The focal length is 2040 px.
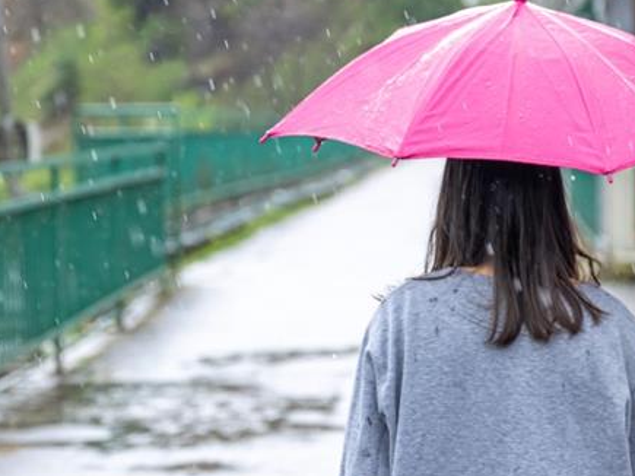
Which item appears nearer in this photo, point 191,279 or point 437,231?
point 437,231

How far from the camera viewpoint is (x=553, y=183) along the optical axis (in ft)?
10.5

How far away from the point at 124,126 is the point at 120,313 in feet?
34.6

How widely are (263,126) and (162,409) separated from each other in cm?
2778

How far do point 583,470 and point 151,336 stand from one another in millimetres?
12199

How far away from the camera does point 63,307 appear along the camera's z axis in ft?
42.2

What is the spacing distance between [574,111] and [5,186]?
9.84 m

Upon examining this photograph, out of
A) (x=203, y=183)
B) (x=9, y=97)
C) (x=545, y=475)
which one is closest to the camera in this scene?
(x=545, y=475)

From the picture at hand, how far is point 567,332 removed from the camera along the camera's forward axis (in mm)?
3083

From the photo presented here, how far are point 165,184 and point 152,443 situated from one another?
28.8 ft

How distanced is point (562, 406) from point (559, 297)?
0.16 m

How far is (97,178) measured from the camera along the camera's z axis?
1595cm

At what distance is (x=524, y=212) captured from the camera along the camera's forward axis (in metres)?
3.13

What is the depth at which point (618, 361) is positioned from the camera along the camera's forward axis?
10.2ft

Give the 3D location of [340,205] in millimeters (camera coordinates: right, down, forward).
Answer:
(421, -592, 36731)

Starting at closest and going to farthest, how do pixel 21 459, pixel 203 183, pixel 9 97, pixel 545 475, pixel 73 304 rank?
1. pixel 545 475
2. pixel 21 459
3. pixel 73 304
4. pixel 9 97
5. pixel 203 183

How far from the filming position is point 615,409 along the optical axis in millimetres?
3088

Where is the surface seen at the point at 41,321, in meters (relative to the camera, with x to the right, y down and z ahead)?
(-1.65, 0.50, 12.20)

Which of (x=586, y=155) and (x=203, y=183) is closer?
(x=586, y=155)

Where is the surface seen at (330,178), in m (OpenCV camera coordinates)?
(0.30, -1.34, 46.08)

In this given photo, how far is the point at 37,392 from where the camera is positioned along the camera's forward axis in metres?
12.1

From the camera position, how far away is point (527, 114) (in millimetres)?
3219

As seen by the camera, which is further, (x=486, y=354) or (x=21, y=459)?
(x=21, y=459)
